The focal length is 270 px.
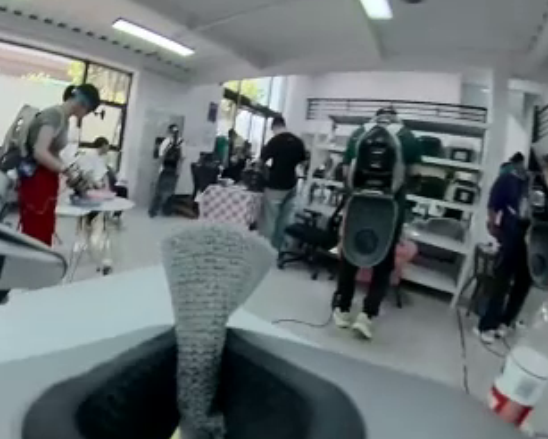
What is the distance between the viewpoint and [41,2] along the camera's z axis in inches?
75.78

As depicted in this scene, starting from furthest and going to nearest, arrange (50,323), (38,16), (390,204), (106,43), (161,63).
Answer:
(161,63)
(106,43)
(38,16)
(390,204)
(50,323)

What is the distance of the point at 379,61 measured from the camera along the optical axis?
3.518 m

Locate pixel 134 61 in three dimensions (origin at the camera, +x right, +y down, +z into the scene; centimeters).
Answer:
(-237.5, -285.1, 384.9)

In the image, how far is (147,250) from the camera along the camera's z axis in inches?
112.22

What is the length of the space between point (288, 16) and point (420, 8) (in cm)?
148.6

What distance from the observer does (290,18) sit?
2.807m

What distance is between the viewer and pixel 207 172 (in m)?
3.329

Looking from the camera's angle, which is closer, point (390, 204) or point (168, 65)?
point (390, 204)

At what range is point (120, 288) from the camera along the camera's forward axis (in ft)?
1.587

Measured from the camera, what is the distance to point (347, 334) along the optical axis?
2048mm

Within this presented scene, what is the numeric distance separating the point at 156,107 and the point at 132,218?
2256 millimetres

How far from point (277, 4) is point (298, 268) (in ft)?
9.934

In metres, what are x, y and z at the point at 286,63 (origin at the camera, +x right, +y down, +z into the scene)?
(0.305, -2.545, 4.065)

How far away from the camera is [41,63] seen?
8.915 feet

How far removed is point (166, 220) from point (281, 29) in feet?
10.888

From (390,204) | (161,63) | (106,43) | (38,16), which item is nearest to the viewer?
(390,204)

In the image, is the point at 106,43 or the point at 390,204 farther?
the point at 106,43

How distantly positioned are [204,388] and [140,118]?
5.283 m

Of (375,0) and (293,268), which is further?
(293,268)

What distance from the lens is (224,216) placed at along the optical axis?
10.366ft

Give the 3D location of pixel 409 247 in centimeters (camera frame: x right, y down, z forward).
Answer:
(125.9, 26.4, 249.5)

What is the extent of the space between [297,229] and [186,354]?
306.2cm
